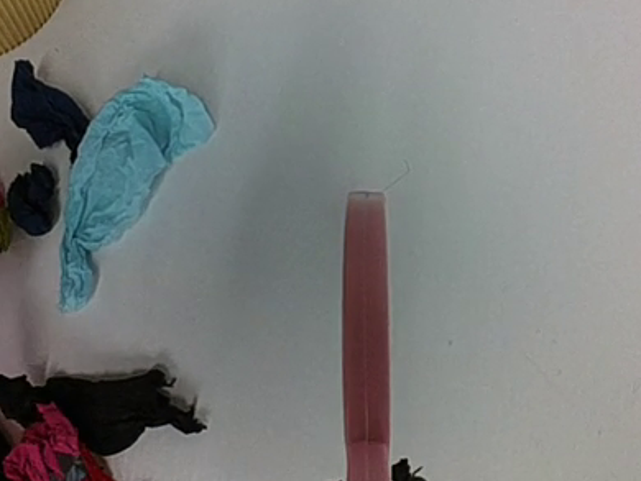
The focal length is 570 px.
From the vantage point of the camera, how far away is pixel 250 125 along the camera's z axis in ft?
1.049

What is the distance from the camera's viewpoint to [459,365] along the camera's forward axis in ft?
0.971

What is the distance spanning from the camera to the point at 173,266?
0.295 m

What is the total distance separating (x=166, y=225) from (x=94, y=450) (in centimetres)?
12.6

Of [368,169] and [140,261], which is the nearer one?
[140,261]

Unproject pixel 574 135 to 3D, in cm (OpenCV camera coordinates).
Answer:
(16.6, -6.9, 34.1)

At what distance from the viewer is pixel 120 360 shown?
27.9 cm

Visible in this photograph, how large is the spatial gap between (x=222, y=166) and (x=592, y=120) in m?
0.244

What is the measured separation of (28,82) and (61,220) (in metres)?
0.080

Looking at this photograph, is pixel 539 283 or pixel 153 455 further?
pixel 539 283

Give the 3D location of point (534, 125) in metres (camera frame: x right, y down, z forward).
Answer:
(0.137, -0.074, 0.340)

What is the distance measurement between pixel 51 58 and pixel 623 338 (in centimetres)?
39.8

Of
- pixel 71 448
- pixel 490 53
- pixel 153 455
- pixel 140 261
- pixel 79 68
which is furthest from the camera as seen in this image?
pixel 490 53

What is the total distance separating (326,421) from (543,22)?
307 millimetres

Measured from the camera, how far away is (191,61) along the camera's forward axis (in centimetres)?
32.7

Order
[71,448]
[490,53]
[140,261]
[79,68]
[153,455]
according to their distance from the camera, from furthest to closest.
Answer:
[490,53], [79,68], [140,261], [153,455], [71,448]

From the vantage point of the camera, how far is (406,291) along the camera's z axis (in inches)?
11.96

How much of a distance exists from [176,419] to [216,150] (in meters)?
0.148

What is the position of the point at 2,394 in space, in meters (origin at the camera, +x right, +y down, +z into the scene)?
(-0.158, 0.077, 0.244)

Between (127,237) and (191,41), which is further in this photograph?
(191,41)

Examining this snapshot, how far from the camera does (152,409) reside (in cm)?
26.7

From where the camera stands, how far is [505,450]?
0.285 metres

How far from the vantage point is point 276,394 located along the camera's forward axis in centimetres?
28.3
